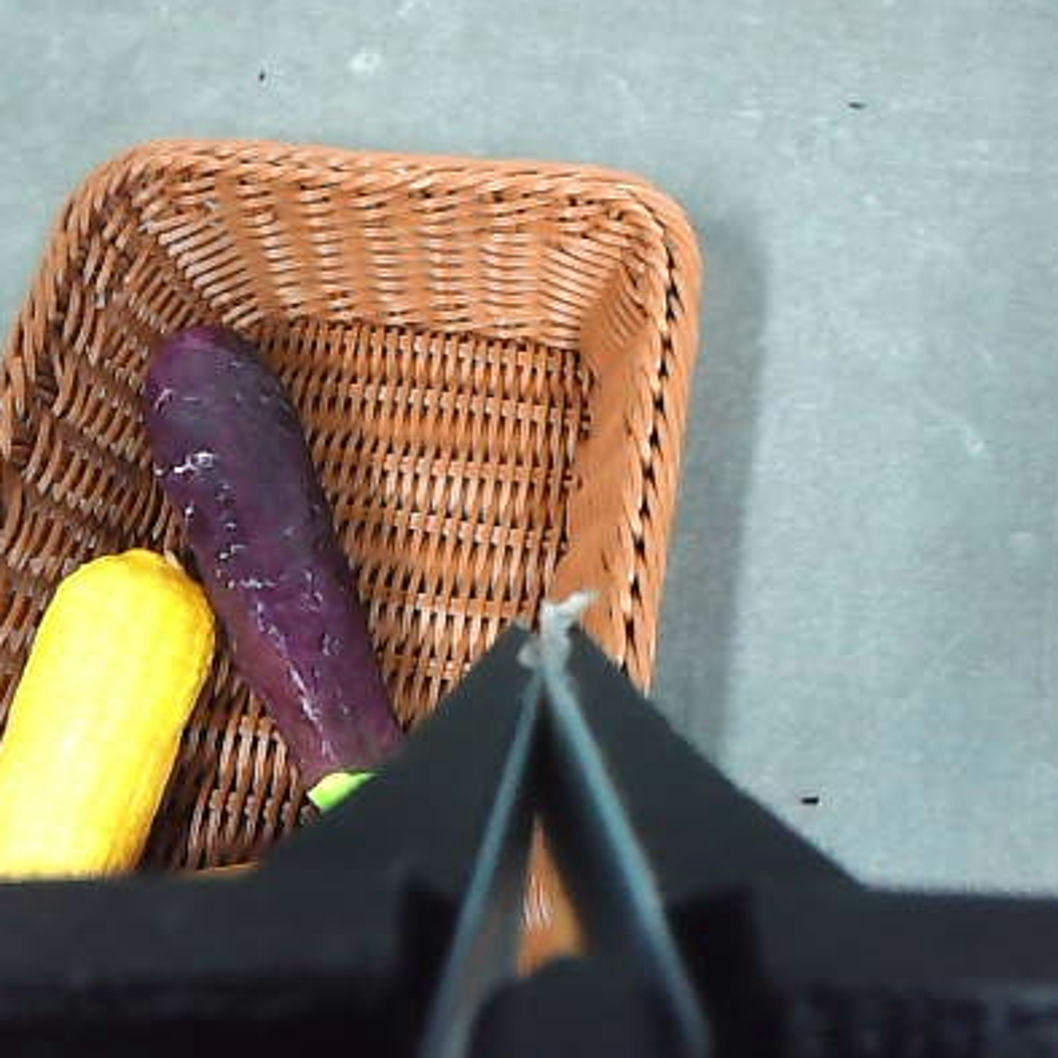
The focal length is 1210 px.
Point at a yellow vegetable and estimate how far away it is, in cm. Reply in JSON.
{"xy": [95, 715], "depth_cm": 30.9}
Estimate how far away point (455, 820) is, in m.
0.087
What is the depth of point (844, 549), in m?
0.370
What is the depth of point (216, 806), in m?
0.336
